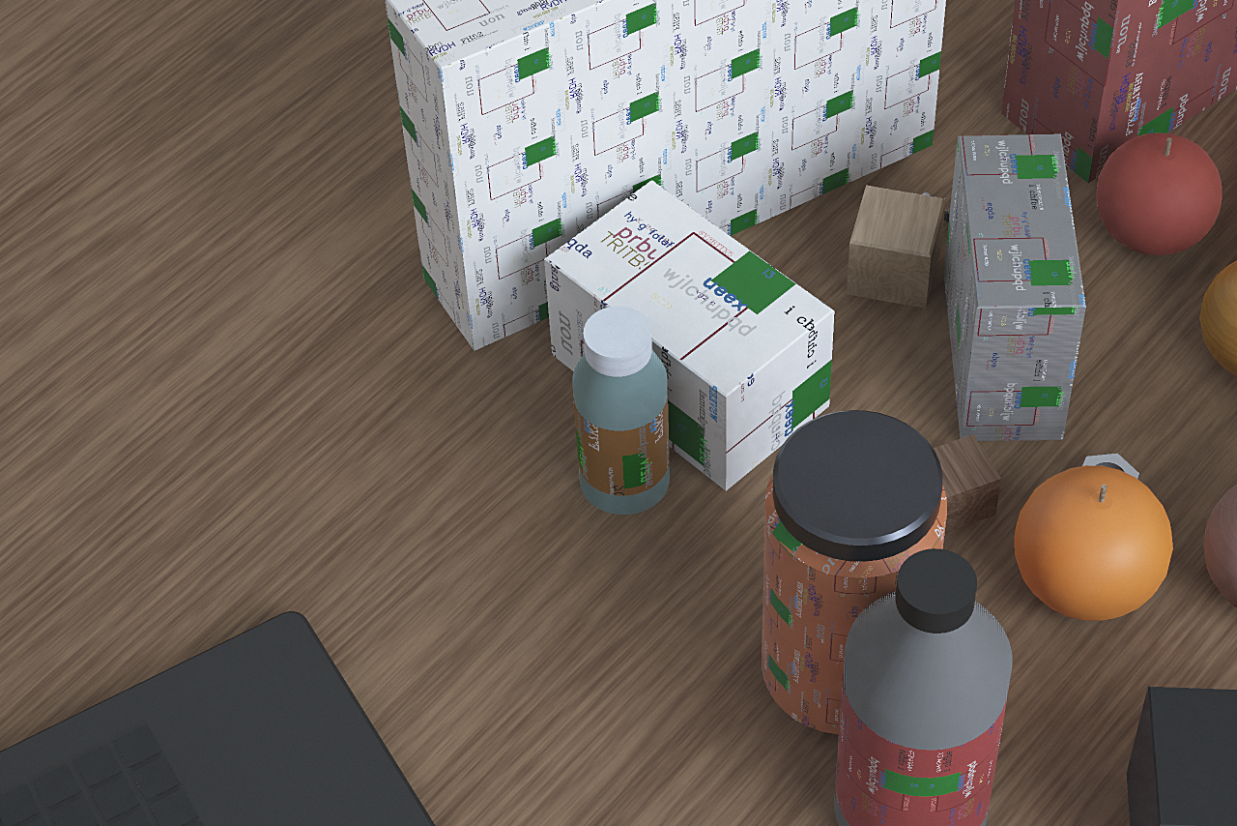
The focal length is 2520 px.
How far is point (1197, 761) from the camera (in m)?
1.009
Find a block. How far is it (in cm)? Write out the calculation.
Location: (967, 482)
Opposite edges: (963, 439), (975, 521)
Span in the image = sqrt((975 - 963)^2 + (521 - 439)^2) = 83 px
Actual span ≈ 3.9 cm
Distance from the camera = focal length * actual span / span in the image = 2520 * 3.9 / 83 = 118.4 cm
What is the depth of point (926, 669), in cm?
96.1
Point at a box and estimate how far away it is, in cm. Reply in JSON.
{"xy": [703, 327], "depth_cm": 115.8}
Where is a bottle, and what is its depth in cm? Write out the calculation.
Location: (922, 701)
Opposite edges: (842, 683), (1007, 695)
Span in the image = sqrt((1007 - 842)^2 + (695 - 683)^2) = 165 px
Actual span ≈ 6.4 cm
Distance from the camera = focal length * actual span / span in the image = 2520 * 6.4 / 165 = 97.7 cm
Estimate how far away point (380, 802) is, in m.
1.077
